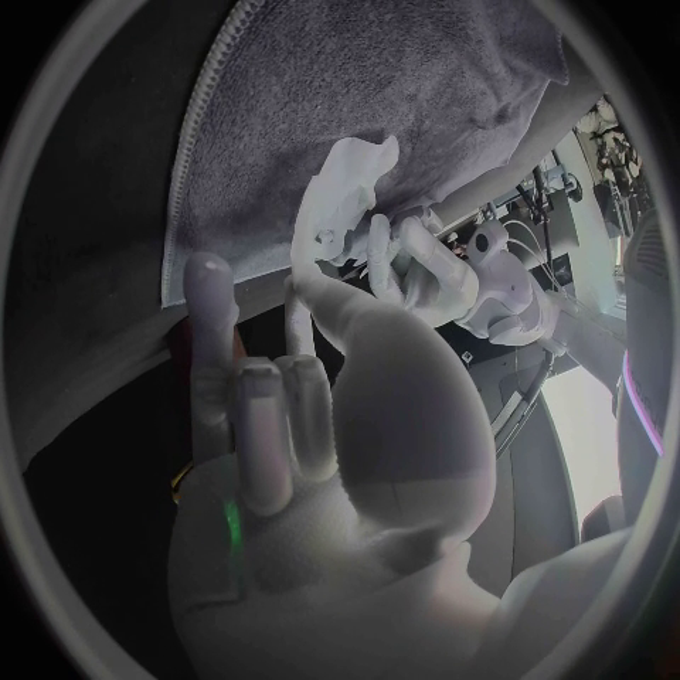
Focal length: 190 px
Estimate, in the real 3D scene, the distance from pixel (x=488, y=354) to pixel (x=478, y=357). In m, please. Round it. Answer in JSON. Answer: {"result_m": 0.16}
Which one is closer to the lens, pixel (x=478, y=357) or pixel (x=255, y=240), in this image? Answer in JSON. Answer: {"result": "pixel (x=255, y=240)"}
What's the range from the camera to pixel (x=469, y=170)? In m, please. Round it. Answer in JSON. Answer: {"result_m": 0.18}
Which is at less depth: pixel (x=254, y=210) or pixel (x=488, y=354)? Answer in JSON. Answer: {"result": "pixel (x=254, y=210)"}
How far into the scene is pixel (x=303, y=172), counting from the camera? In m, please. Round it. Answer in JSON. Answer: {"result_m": 0.09}
